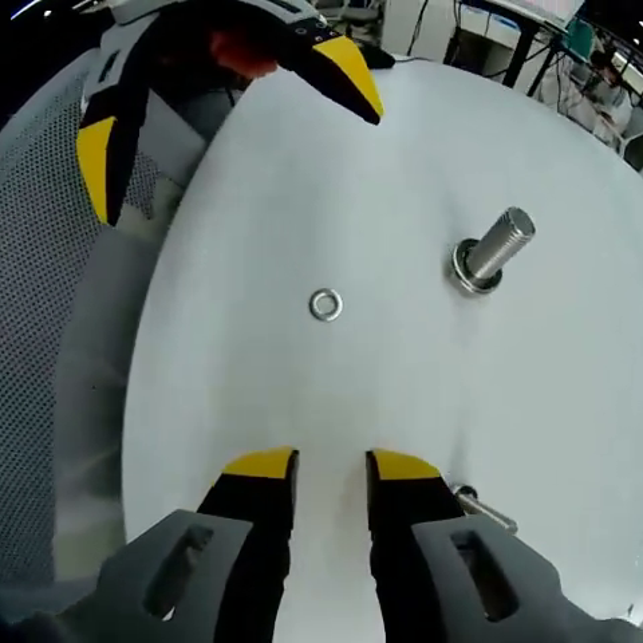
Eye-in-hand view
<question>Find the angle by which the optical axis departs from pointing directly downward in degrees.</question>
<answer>16°.</answer>
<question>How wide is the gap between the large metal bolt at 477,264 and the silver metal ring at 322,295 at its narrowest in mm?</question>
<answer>67 millimetres.</answer>
